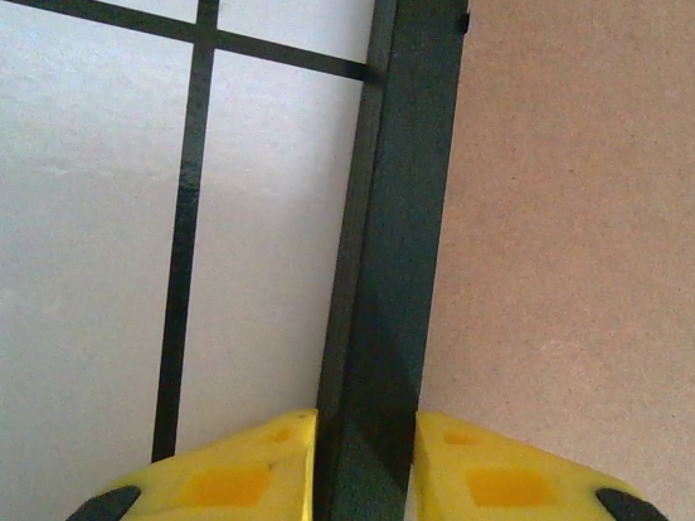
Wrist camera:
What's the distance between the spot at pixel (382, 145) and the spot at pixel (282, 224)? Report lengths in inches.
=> 1.0 inches
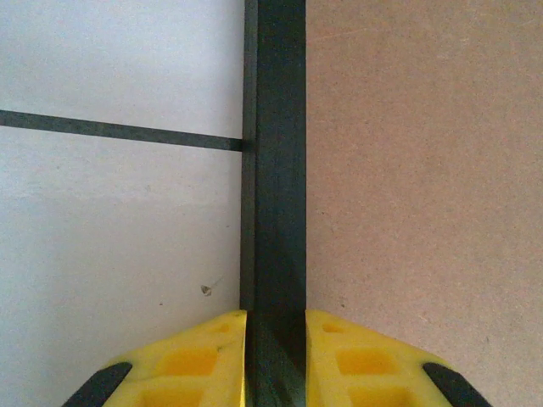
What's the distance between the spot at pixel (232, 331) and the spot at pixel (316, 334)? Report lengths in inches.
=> 0.8 inches
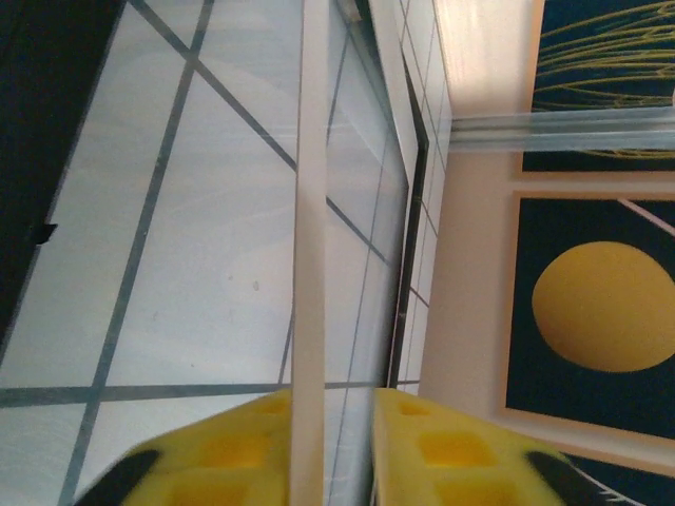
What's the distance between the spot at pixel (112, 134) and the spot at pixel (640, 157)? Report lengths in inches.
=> 27.7 inches
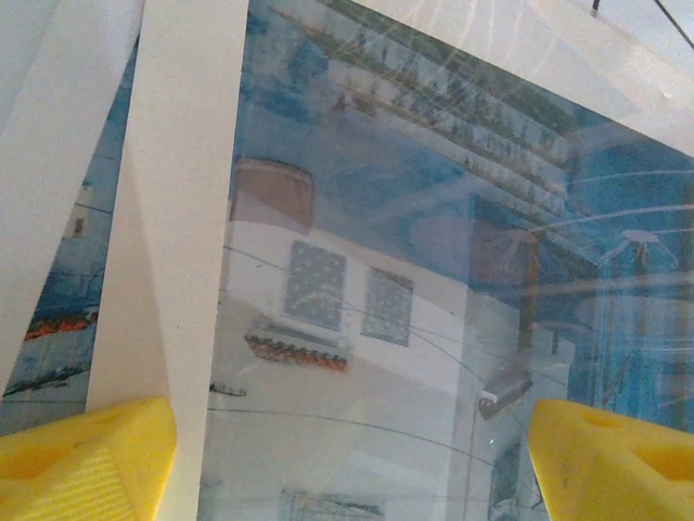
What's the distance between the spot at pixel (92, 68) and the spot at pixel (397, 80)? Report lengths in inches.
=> 3.5 inches
